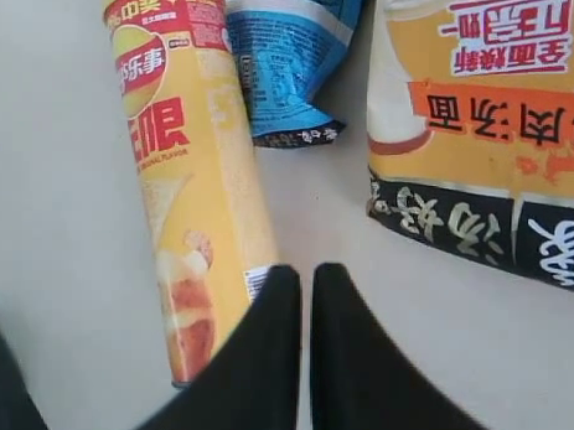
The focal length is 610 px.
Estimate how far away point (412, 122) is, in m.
0.249
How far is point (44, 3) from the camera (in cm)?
69.2
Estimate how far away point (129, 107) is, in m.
0.329
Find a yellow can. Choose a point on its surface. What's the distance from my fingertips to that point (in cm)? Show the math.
Where the fingertips would meet: at (305, 307), depth ~ 12.0 cm
Yellow can: at (192, 171), depth ~ 30.5 cm
Forward = object depth - fingertip depth = 30.5 - 12.0 = 18.5 cm
Right of the fingertips ~ -5.7 cm
Down from the fingertips ~ -1.9 cm
Straight-line distance = sqrt(forward**2 + right**2 + down**2) = sqrt(18.5**2 + (-5.7)**2 + (-1.9)**2) = 19.5 cm
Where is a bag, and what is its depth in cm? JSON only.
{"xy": [533, 109], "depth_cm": 21.0}
